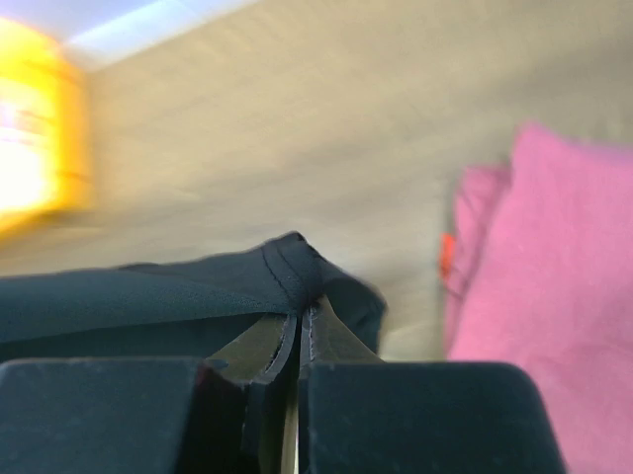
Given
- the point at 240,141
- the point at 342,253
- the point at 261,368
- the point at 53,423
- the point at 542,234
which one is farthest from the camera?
the point at 240,141

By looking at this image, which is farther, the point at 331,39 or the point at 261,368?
the point at 331,39

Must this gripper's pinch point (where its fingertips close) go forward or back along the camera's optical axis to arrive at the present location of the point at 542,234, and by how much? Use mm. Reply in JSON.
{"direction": "forward", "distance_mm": 111}

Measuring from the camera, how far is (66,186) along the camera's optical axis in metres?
0.471

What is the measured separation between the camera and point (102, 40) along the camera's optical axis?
495 millimetres

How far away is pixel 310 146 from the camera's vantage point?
0.397 m

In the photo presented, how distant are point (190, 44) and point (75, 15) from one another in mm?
155

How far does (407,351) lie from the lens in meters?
0.345

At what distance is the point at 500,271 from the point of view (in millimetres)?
266

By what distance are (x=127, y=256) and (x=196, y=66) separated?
232 millimetres

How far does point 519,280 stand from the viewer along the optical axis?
264 mm

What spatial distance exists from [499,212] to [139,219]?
14.61 inches

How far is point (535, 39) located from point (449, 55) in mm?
75

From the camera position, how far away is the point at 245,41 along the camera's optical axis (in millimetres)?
435

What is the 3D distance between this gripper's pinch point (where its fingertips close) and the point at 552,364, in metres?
0.201

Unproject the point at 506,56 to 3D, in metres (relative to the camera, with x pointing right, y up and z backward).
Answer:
(0.174, 0.169, -0.356)

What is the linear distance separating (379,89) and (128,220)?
1.024 ft

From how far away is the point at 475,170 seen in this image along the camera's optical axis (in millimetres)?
296

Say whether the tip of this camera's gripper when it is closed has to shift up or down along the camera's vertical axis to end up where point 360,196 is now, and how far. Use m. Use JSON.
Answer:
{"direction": "up", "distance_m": 0.061}

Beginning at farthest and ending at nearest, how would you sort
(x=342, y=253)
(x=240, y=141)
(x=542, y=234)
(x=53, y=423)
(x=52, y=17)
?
(x=52, y=17)
(x=240, y=141)
(x=342, y=253)
(x=542, y=234)
(x=53, y=423)

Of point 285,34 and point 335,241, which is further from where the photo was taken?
point 285,34

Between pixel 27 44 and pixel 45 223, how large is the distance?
0.759 feet

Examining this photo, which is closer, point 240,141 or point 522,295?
point 522,295

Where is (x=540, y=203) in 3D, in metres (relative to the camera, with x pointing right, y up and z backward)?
(0.150, 0.024, -0.261)

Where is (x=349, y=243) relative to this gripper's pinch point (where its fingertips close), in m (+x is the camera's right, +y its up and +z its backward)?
(0.035, 0.016, -0.223)

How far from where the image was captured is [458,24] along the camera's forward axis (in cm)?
37.3

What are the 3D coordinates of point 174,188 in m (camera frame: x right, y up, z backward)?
(-0.160, 0.058, -0.435)
